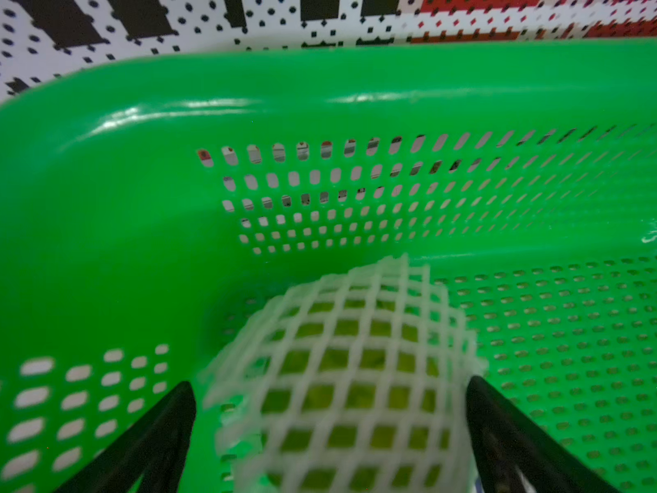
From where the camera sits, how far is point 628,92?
8.6cm

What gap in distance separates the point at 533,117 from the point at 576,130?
0.85 inches

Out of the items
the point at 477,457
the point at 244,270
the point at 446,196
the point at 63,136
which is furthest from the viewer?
the point at 244,270

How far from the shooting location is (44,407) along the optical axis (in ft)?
0.25

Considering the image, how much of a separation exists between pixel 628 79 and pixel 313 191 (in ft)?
0.34

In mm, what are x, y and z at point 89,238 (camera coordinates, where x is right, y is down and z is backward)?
(-70, -2, -79)

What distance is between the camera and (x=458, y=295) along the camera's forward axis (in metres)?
0.15

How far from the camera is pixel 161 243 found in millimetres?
99

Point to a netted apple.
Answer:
(345, 375)

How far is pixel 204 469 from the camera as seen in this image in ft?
0.41

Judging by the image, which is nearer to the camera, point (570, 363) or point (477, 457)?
point (477, 457)

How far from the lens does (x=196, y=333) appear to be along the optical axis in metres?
0.13

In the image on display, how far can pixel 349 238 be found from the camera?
0.13 m

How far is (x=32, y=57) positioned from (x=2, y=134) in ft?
0.34

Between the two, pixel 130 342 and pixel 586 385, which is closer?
pixel 130 342

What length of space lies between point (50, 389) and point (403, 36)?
20.8 centimetres

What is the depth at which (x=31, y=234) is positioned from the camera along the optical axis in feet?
0.23

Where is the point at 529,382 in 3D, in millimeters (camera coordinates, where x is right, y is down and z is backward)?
(105, 66, -146)
